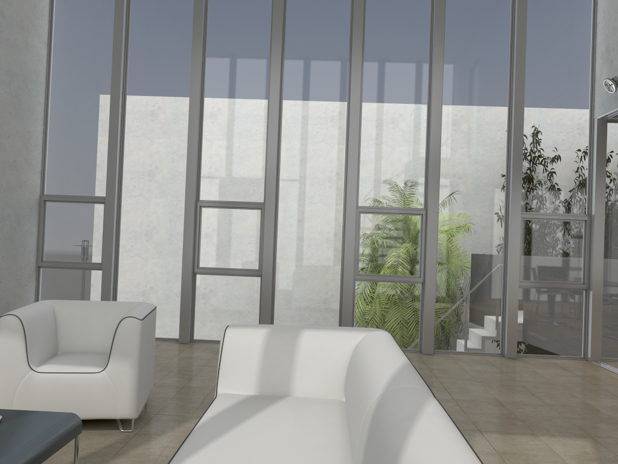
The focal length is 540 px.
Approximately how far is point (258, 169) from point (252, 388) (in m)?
3.68

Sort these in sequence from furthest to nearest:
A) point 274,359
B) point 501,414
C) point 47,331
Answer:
point 501,414 → point 47,331 → point 274,359

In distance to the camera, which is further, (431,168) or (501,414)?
(431,168)

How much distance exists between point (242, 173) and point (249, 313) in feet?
5.31

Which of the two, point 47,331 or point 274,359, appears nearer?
point 274,359

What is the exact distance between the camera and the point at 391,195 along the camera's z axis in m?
6.11

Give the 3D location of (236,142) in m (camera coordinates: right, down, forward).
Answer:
(-0.83, -1.03, 6.18)

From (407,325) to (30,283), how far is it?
431 cm

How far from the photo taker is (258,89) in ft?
20.3

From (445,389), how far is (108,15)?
5.49 m

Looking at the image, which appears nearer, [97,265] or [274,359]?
[274,359]

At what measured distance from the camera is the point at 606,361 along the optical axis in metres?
5.94

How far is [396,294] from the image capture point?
6.08 metres

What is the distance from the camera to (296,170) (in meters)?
6.15

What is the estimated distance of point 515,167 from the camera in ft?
19.5

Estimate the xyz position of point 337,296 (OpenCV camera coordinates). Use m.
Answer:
(0.32, 0.73, 6.10)

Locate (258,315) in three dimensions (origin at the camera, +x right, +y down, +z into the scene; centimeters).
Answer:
(-58, 96, 613)

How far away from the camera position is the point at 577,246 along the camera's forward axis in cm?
602

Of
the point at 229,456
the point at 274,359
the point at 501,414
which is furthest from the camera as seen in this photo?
the point at 501,414

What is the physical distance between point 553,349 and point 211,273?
156 inches

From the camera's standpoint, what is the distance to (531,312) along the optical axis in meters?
6.02

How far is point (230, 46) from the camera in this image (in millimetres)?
6209

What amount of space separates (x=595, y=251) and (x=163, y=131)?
16.6ft
